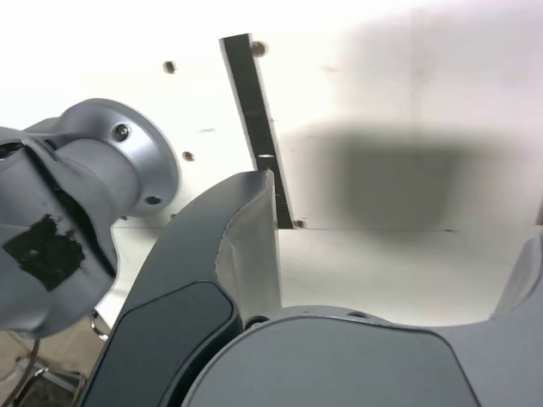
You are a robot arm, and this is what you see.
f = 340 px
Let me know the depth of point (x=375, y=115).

That's 20.8 cm.

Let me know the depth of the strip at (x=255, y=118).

That's 22.9 cm.

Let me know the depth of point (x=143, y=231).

That's 32.8 cm.

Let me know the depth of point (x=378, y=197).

That's 24.1 cm.

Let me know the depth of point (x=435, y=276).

That's 27.1 cm.

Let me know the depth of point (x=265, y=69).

That's 20.7 cm.

